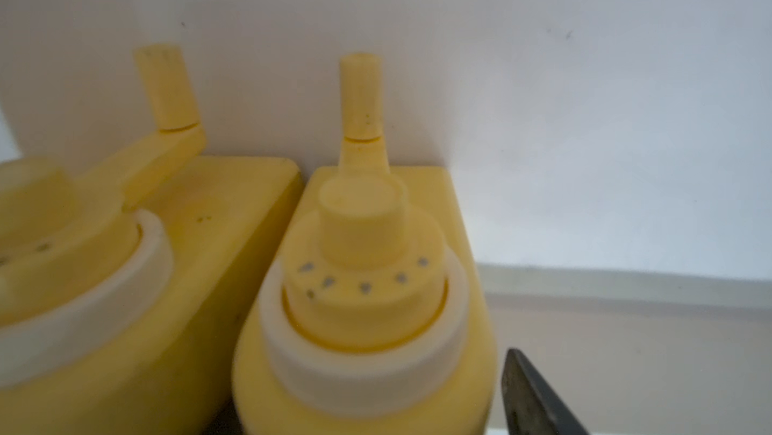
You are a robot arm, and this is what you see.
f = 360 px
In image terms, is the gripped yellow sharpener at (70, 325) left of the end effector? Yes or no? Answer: yes
